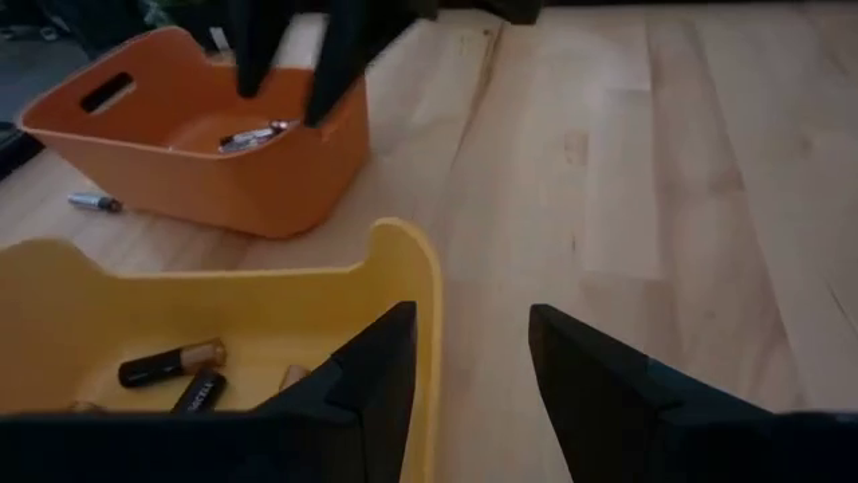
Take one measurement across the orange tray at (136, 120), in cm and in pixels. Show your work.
Physical span ≈ 21.3 cm
Edges: (54, 89), (356, 173)
Span in the image = √((356 − 54)² + (173 − 89)²) = 313 px
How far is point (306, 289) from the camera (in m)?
0.208
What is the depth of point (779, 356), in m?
0.195
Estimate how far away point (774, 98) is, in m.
0.318
